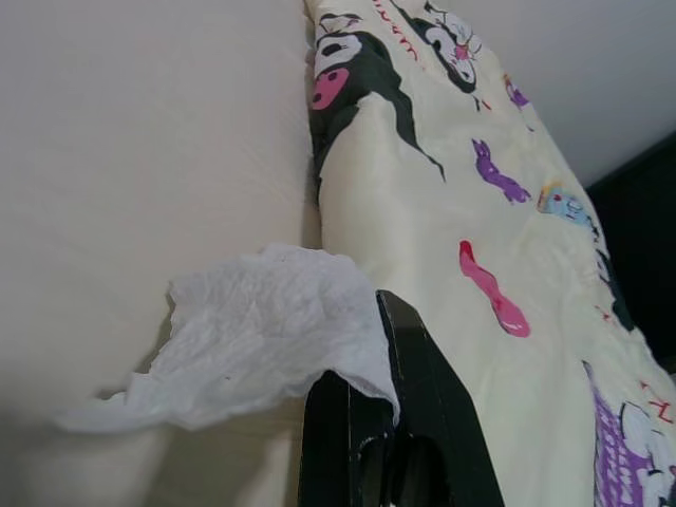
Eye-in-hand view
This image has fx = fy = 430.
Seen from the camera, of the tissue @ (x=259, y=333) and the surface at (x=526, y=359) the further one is the surface at (x=526, y=359).
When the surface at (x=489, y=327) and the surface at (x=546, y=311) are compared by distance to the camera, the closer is the surface at (x=489, y=327).
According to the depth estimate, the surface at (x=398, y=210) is 8.5 inches from the camera.
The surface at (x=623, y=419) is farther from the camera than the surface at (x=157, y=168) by 5.3 inches.
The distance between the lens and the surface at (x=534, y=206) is 21.8 inches.
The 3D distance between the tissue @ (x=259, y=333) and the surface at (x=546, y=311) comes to 11.1 inches.
